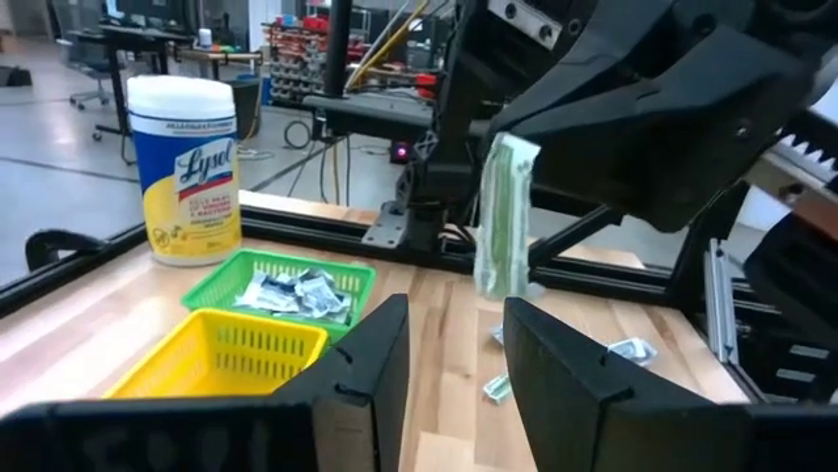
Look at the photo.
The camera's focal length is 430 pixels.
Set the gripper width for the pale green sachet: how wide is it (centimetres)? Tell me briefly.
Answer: Best guess: 1.2 cm.
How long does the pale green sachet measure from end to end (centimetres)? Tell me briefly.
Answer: 4.2 cm or so.
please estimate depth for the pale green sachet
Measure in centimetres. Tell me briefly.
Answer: Its depth is about 10.5 cm.
